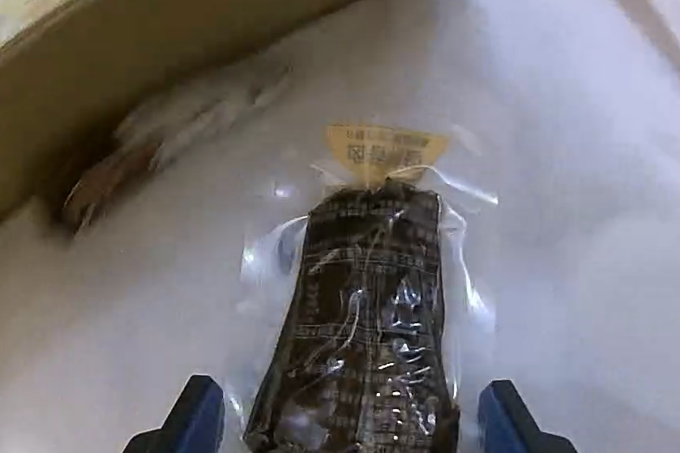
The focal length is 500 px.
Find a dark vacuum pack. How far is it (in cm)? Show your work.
Position in the image: (361, 365)
Opposite edges: (276, 346), (446, 374)
Size in the image = sqrt((446 - 276)^2 + (374 - 346)^2) = 172 px
Real size ≈ 4.3 cm
Distance from the camera = focal length * real size / size in the image = 500 * 4.3 / 172 = 12.5 cm
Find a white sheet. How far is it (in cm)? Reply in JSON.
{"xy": [629, 147], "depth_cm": 15.3}
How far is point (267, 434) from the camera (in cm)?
11.6
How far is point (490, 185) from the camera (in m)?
0.148
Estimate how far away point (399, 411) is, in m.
0.115
